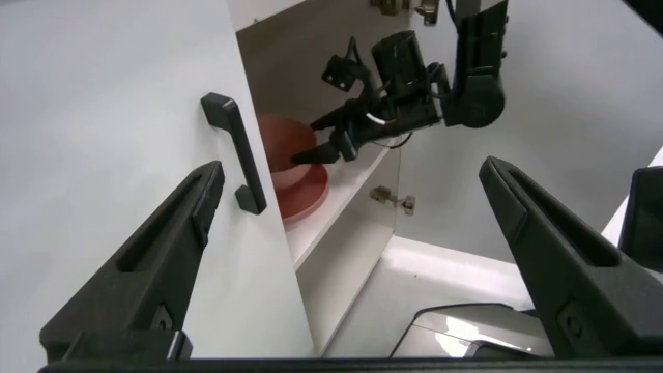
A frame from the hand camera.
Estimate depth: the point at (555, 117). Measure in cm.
52.0 cm.
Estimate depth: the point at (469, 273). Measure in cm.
88.0 cm.
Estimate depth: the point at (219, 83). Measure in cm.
22.9 cm.
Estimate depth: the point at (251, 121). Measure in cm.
26.6 cm.
